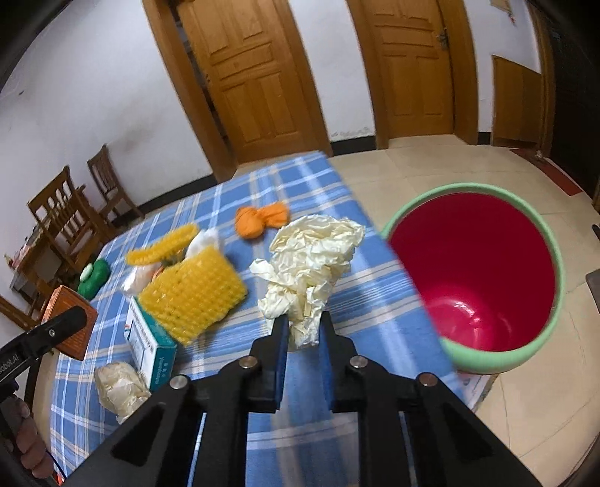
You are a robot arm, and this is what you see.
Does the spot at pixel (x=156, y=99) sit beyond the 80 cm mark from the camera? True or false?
True.
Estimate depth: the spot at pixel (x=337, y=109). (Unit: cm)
136.7 cm.
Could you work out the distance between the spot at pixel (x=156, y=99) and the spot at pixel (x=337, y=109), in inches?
55.1 in.
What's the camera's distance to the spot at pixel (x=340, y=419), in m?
0.115 m.
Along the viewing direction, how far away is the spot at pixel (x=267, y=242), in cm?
24.5 cm.
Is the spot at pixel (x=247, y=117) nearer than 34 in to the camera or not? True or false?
False.
